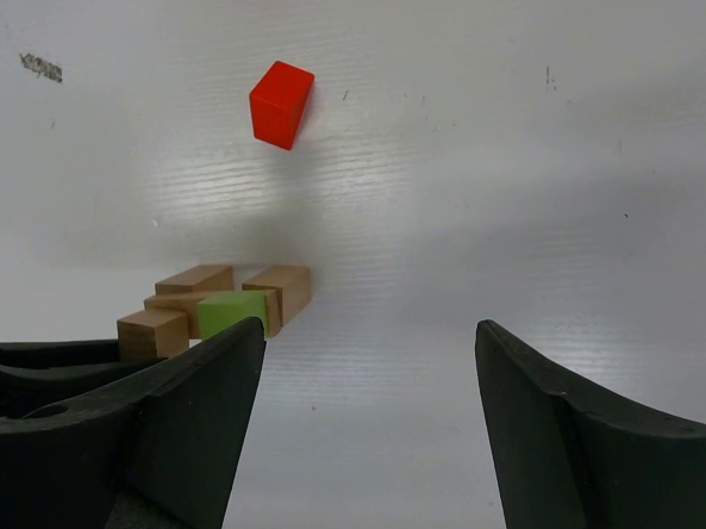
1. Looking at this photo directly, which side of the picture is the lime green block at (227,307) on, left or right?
left
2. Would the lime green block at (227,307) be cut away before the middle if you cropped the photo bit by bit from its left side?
yes
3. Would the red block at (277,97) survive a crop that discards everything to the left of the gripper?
no
